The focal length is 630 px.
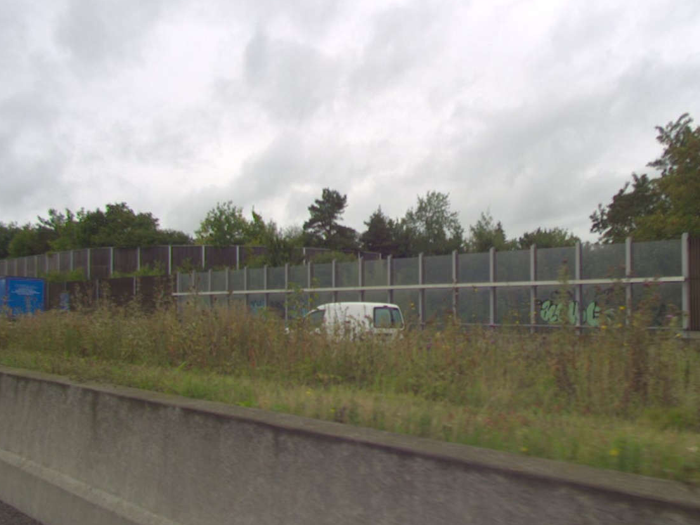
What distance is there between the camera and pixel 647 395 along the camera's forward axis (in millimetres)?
3915

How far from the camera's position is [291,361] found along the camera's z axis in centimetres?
678

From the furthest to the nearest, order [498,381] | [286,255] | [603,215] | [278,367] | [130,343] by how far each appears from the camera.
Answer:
1. [286,255]
2. [603,215]
3. [130,343]
4. [278,367]
5. [498,381]

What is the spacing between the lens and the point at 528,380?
4475 millimetres

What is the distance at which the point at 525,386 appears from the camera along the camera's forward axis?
463 cm

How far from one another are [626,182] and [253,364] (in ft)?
123

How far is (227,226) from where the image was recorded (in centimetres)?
7843

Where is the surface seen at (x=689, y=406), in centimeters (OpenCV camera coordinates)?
(193, 79, 343)

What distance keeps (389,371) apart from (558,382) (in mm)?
1611

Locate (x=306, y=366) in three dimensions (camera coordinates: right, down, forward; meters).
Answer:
(-0.41, 0.95, 5.96)

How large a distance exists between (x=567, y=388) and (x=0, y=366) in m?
5.92

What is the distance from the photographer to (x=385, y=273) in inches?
1233

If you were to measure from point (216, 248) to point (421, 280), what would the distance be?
1981 inches

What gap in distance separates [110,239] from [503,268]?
64419mm

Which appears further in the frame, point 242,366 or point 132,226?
point 132,226

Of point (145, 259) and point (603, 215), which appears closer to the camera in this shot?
point (603, 215)

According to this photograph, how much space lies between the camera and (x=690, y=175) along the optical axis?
30269 mm

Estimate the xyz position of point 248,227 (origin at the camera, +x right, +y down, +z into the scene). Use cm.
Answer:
(-1256, -415, 8035)

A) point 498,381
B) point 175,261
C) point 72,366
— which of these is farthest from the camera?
point 175,261

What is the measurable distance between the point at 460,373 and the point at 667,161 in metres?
39.0

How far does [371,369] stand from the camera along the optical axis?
5.38 m

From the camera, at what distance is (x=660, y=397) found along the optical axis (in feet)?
11.8
